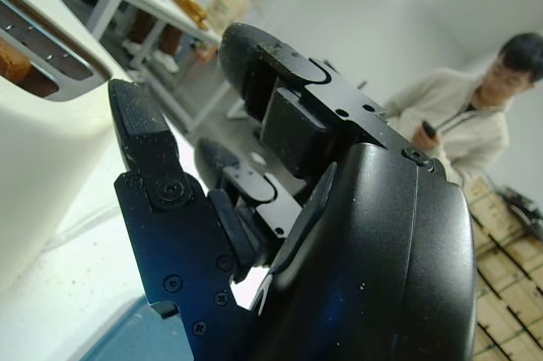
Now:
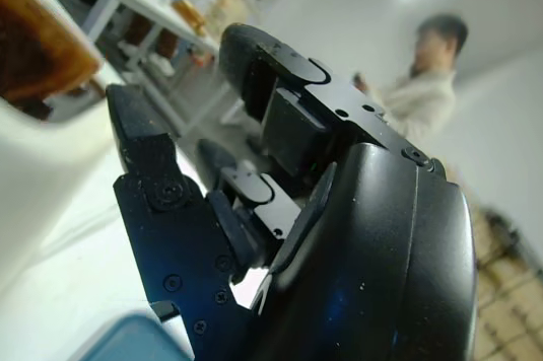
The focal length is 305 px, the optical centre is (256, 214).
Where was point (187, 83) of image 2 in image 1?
[192, 78]
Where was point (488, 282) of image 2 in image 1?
[509, 263]
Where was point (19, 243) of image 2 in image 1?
[35, 221]
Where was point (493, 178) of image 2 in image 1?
[510, 157]
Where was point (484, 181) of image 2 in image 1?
[501, 160]
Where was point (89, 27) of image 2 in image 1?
[92, 27]
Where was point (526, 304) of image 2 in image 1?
out of view
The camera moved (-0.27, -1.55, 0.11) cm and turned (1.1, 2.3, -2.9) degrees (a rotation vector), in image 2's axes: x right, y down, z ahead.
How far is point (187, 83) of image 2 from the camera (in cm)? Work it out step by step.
Match in image 1: (192, 78)
Lens distortion: small
Without the rotation = (192, 78) rotated by (-1.1, -2.3, 2.9) degrees = (187, 80)
Disparity in y = 80 - 83 = -3 px, too small to triangulate
Depth ≈ 284.3 cm
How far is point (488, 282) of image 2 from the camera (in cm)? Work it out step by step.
Match in image 1: (509, 263)
Lens distortion: small
Without the rotation = (509, 263) rotated by (-1.1, -2.3, 2.9) degrees = (487, 279)
Disparity in y = 279 - 282 = -3 px, too small to triangulate
Depth ≈ 259.9 cm
